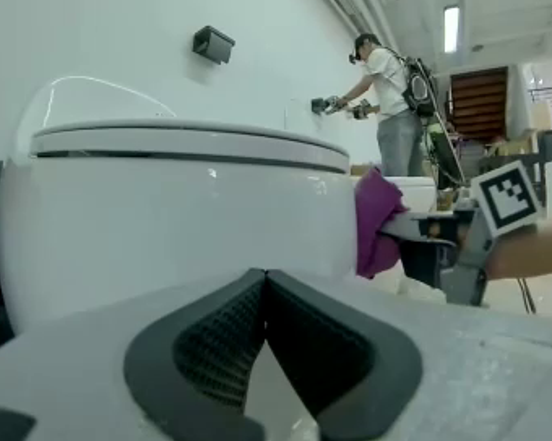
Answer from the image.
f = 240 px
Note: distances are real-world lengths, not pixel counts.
How much distance lies between the spot at (432,46) and the spot at (122,156), point to point? A rough figure will do. Don't use digits.
Five hundred one centimetres

How much distance lies between the spot at (406,156) and the spot at (332,0), point to point? A rough figure will do. Don't use digits.
Two hundred one centimetres

How much distance lies between the spot at (372,132) and the spot at (333,89), point to point? A rough figure will do. Don't use digits.
One hundred thirty-seven centimetres

Find the depth of the spot at (406,156). A rough figure will do. Don't use digits.
One hundred thirty-four centimetres

which is deeper the spot at (432,46) or the spot at (294,17)
The spot at (432,46)

If I'm looking through this camera, how far away is the spot at (122,156)? A rough figure will do. Don't use digits.
Thirteen centimetres

Are the camera and the spot at (372,132) less than 800 centimetres apart?
Yes

Depth estimate for the spot at (332,0), please. A rough figure will do. Don't use digits.
One hundred eighty-nine centimetres

